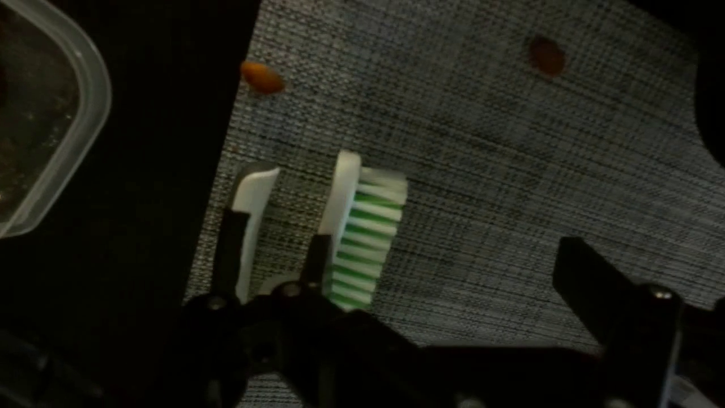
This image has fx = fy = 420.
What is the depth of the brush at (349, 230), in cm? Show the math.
Real size: about 3.3 cm
Opposite edges: (320, 223), (392, 242)
Apparent size = sqrt((392 - 320)^2 + (242 - 223)^2) = 74 px
Distance from the camera = focal length * real size / apparent size = 420 * 3.3 / 74 = 18.7 cm
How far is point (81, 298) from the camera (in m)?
0.187
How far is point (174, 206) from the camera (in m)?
0.179
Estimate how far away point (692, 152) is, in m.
0.215
